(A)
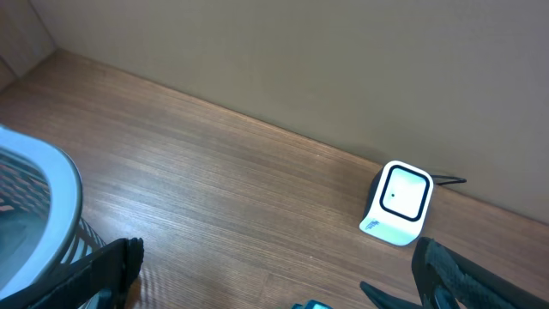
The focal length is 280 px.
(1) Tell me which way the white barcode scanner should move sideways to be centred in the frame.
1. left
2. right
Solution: 1
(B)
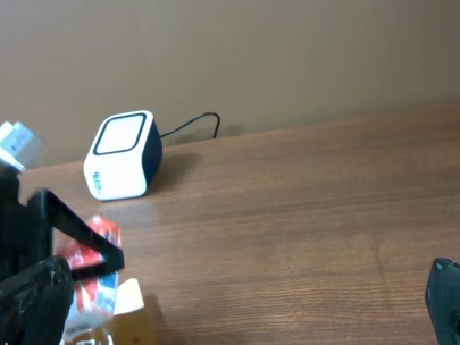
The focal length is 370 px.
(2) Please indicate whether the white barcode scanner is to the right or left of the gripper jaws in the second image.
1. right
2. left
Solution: 2
